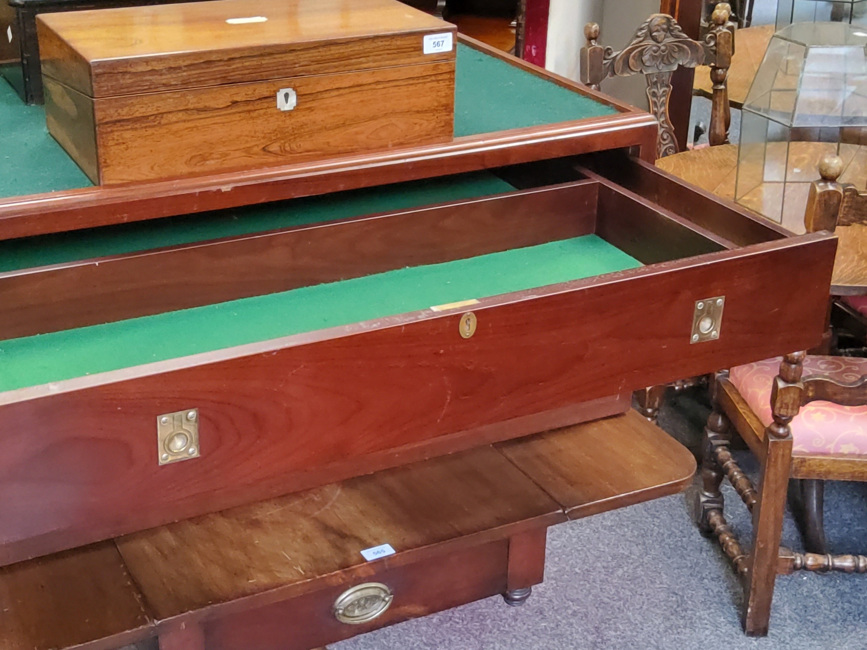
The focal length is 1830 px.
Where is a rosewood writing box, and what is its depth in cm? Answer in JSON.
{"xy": [243, 82], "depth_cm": 180.4}
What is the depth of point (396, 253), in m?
2.01
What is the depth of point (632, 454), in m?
2.02
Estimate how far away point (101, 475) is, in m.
1.61
